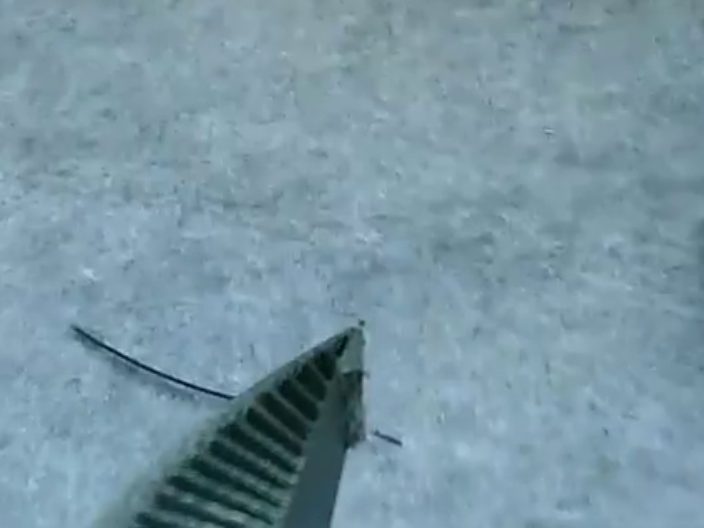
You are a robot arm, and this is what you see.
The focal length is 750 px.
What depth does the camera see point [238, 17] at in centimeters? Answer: Approximately 26.9 cm
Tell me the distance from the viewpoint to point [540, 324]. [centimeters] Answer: Approximately 21.1 cm
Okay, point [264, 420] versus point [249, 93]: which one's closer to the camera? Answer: Point [264, 420]
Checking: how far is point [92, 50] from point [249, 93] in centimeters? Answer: Approximately 6.6 cm
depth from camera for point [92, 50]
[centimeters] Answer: Approximately 27.7 cm
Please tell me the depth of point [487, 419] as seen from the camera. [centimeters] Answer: Approximately 20.6 cm
